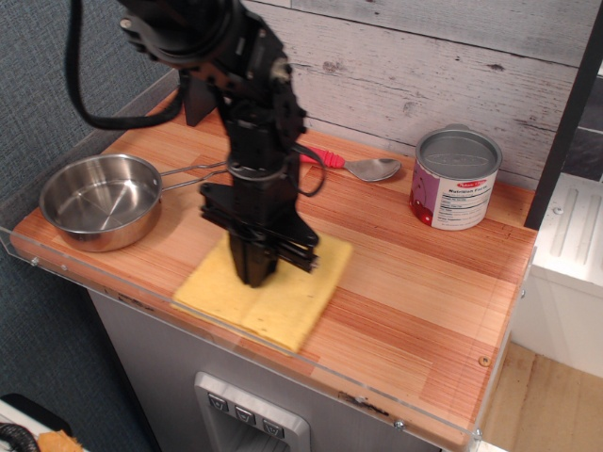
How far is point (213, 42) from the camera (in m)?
0.246
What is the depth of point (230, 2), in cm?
24.6
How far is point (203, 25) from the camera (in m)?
0.237
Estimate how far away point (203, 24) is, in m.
0.236
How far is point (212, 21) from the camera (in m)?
0.241
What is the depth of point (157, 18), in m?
0.235
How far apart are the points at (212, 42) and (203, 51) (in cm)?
0.5
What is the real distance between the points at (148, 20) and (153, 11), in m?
0.014
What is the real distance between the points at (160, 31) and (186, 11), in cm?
3.4
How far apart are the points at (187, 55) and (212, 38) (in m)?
0.014
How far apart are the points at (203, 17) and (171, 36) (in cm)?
2.5
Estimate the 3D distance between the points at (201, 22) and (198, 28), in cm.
0.3
